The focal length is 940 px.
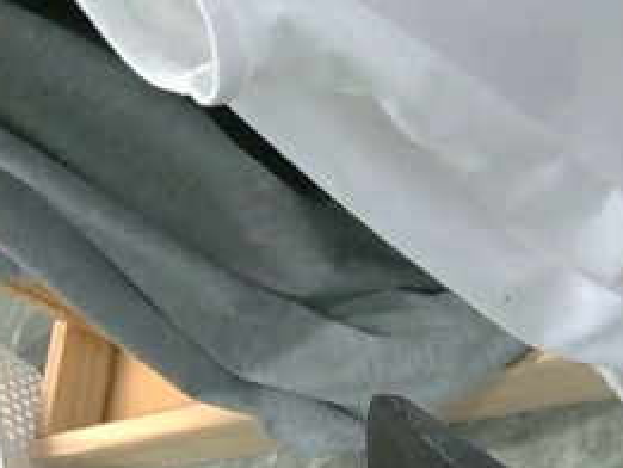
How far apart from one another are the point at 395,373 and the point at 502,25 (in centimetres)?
16.7

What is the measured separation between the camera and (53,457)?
579 millimetres

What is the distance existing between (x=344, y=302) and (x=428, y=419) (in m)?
0.308

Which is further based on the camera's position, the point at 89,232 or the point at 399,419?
the point at 89,232

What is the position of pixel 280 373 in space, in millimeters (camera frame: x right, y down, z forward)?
(-15, 66, 442)

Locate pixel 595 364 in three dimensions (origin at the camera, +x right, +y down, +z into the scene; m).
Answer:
(0.096, 0.045, 0.336)

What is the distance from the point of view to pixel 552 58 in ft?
0.996

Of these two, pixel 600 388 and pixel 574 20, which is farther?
pixel 600 388

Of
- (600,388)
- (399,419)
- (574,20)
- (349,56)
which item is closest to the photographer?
(399,419)

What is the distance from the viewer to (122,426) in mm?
554

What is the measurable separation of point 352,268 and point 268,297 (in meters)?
0.041

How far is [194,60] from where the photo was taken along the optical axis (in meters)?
0.217

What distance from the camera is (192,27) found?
0.716 ft

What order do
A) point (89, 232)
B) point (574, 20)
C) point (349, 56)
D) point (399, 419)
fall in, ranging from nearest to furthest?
point (399, 419) → point (349, 56) → point (574, 20) → point (89, 232)

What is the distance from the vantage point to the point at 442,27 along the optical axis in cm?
24.5

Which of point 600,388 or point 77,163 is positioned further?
point 600,388

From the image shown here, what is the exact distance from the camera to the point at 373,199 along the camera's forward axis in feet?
0.986

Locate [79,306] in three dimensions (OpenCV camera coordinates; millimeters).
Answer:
(-101, 32, 399)

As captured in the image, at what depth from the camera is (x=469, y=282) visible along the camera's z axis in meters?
0.326

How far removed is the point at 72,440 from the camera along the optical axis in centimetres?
57.4

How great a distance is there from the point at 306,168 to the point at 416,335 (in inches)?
5.39

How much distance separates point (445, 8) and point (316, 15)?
0.046 metres

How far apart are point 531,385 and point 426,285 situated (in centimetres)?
6.2
